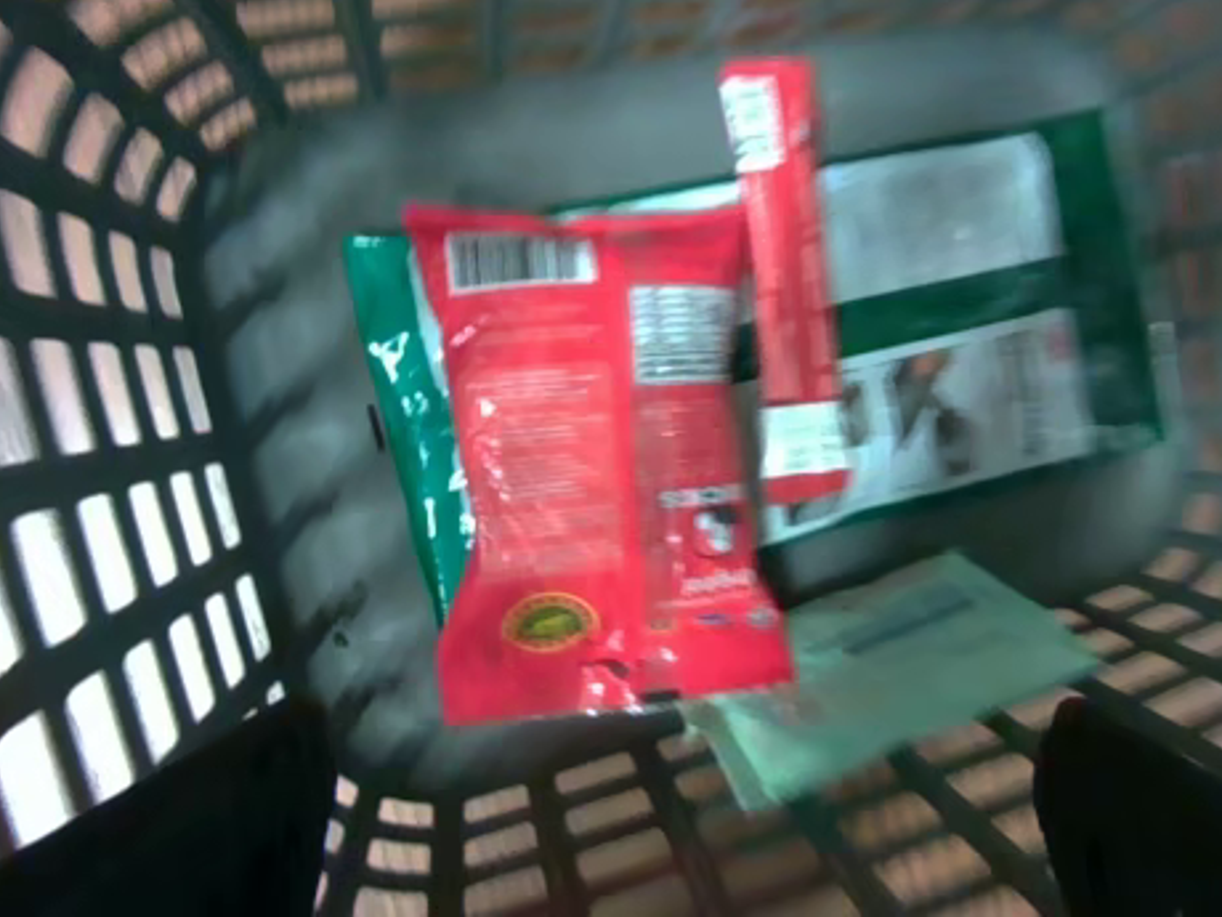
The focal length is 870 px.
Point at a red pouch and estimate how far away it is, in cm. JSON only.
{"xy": [614, 615], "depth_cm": 27.0}
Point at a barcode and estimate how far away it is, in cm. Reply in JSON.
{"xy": [498, 261], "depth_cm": 25.9}
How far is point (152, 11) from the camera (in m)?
0.191
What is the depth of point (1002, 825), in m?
0.231
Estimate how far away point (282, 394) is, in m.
0.280
